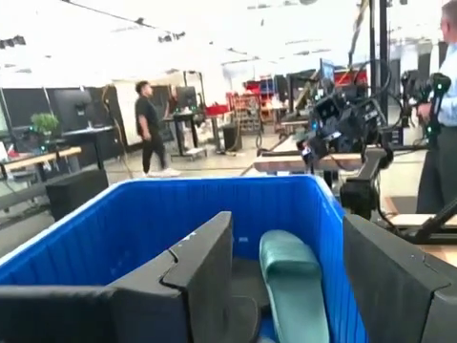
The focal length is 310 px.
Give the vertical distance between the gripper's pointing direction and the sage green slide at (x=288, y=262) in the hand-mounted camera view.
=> Viewed through the wrist-mounted camera, the sage green slide is displaced vertically from the gripper's boresight by 26.3 cm down.
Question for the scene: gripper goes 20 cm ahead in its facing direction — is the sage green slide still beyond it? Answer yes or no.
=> Yes
